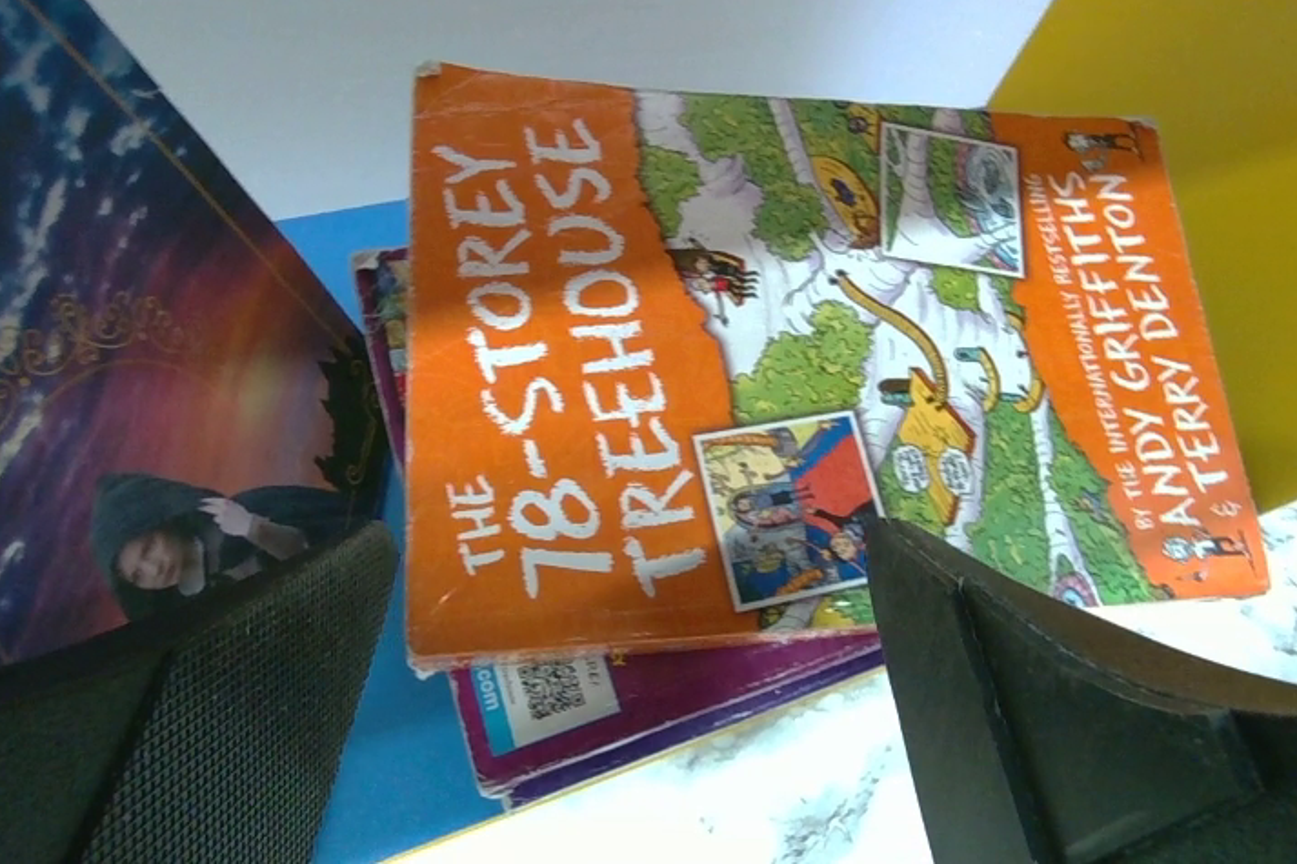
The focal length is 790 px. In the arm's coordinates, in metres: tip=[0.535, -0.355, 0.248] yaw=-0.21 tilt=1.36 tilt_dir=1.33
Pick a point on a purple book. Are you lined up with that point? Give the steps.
Purple book: at (550, 713)
Going straight down, the gripper lands at: (623, 552)
Error right in the picture ≈ -0.012 m
Error up in the picture ≈ -0.026 m
Picture right, in the arm's axes = (cos(yaw), sin(yaw)) = (cos(-0.21), sin(-0.21)) = (0.978, -0.208)
Picture up, in the arm's axes = (-sin(yaw), cos(yaw)) = (0.208, 0.978)
Move = error right × picture right + error up × picture up = -0.012 × (0.978, -0.208) + (-0.026) × (0.208, 0.978) = (-0.017, -0.023) m
Goal = tip + move = (0.535, -0.355) + (-0.017, -0.023) = (0.518, -0.378) m
Length of the move = √((-0.017)² + (-0.023)²) = 0.029 m
Lined up (within 0.02 m)? 0.029 ≥ 0.02, so no
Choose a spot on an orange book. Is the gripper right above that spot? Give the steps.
Orange book: at (797, 317)
Going straight down, the gripper lands at: (623, 552)
Error right in the picture ≈ 0.038 m
Error up in the picture ≈ 0.056 m
Picture right, in the arm's axes = (cos(yaw), sin(yaw)) = (cos(-0.21), sin(-0.21)) = (0.978, -0.208)
Picture up, in the arm's axes = (-sin(yaw), cos(yaw)) = (0.208, 0.978)
Move = error right × picture right + error up × picture up = 0.038 × (0.978, -0.208) + 0.056 × (0.208, 0.978) = (0.049, 0.047) m
Goal = tip + move = (0.535, -0.355) + (0.049, 0.047) = (0.584, -0.308) m
Length of the move = √(0.049² + 0.047²) = 0.068 m
Lined up (within 0.02 m)? 0.068 ≥ 0.02, so no
